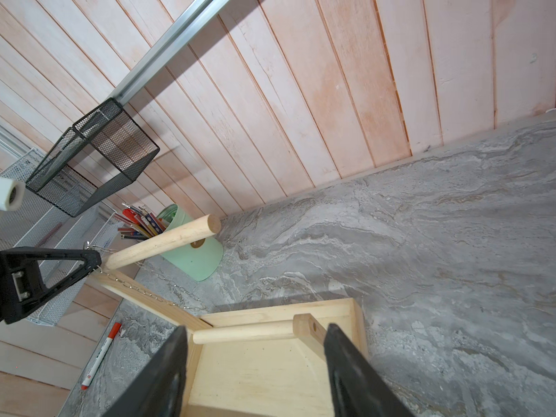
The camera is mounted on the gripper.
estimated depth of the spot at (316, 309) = 0.334m
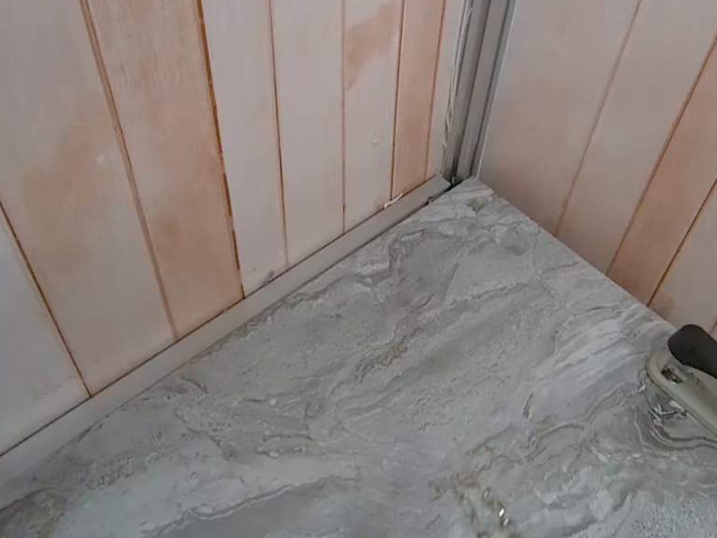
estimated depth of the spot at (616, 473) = 0.478m
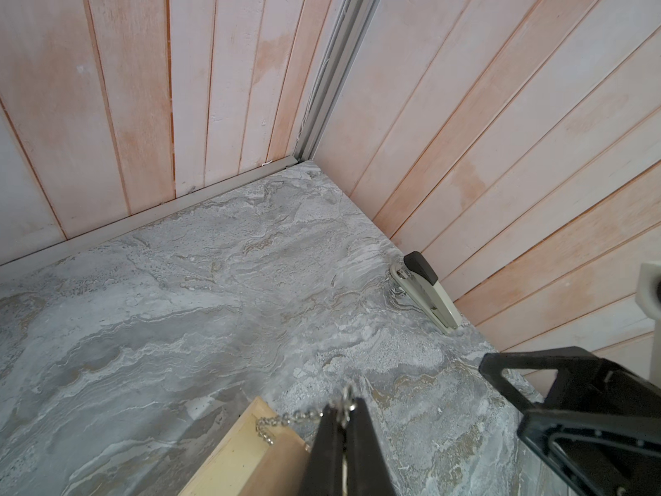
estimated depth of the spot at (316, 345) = 0.379m
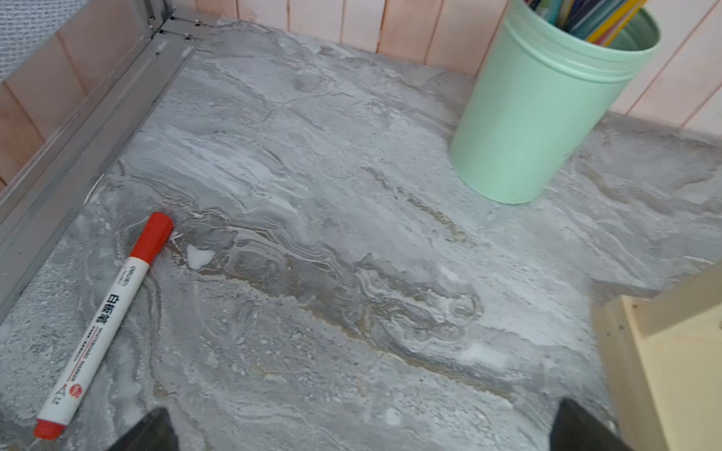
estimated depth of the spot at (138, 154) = 0.334m
